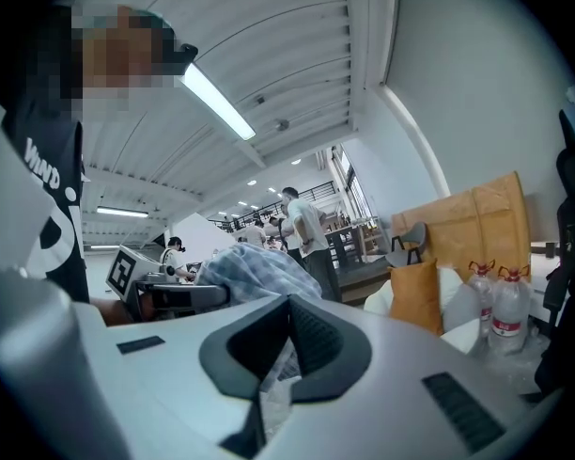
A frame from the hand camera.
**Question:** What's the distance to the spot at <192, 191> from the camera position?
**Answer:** Roughly 2.97 m.

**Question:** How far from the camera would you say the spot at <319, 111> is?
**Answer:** Roughly 1.87 m.

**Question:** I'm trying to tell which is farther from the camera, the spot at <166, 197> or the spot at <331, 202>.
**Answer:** The spot at <331, 202>.

